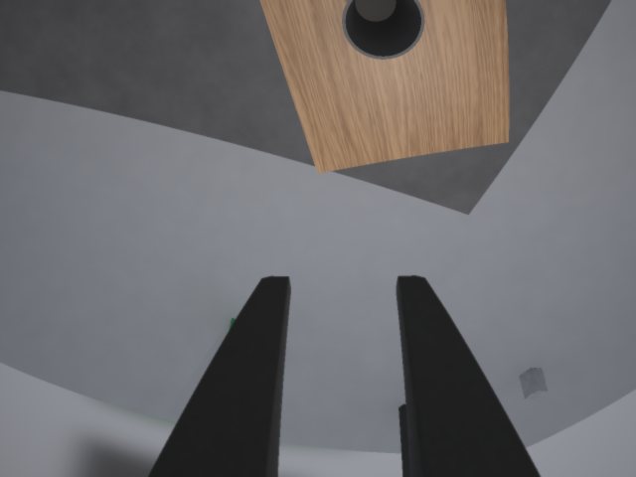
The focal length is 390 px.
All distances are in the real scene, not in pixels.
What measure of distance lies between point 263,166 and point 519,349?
6.981ft

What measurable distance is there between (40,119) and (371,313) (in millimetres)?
1894

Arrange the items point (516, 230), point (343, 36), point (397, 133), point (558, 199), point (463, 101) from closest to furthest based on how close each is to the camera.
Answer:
point (343, 36) → point (463, 101) → point (397, 133) → point (558, 199) → point (516, 230)

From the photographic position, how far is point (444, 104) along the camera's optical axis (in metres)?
0.45

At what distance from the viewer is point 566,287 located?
187.3 centimetres

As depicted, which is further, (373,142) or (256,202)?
(256,202)

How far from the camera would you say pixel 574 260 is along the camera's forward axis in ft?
5.62

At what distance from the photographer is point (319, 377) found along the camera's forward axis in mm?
2700

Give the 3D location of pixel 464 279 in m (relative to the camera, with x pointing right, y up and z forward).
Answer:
(0.737, -0.209, 1.848)

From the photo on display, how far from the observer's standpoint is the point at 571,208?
1.47 m

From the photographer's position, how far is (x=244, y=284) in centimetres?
195.5

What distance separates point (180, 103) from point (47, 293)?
247.8cm

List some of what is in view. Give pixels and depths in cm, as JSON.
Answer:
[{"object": "cup", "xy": [383, 27], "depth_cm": 36.4}]

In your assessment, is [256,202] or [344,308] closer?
[256,202]

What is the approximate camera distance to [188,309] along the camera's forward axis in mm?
2160

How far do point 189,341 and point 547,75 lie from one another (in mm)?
2506

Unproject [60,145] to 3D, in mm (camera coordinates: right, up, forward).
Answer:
(-1111, 394, 1379)

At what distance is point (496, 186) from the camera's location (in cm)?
143.0
